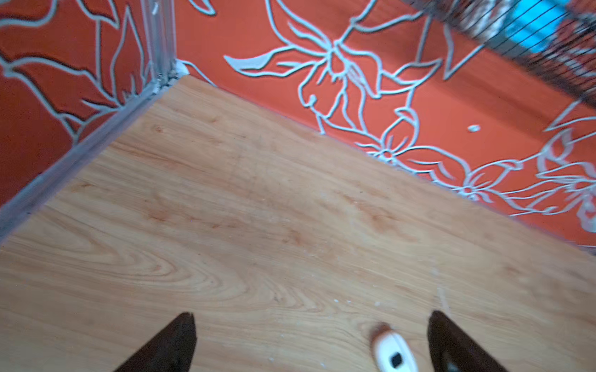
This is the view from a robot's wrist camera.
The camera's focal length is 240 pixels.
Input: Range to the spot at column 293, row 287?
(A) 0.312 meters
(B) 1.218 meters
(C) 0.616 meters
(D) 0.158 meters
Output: A
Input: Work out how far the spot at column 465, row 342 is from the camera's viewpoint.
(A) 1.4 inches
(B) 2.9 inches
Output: B
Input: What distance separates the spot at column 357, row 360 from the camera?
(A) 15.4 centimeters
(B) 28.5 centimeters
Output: B
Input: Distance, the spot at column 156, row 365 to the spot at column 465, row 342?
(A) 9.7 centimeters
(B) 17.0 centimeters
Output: A
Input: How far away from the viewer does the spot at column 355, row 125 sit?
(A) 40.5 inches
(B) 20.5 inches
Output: B
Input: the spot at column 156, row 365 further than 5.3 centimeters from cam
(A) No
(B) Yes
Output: B
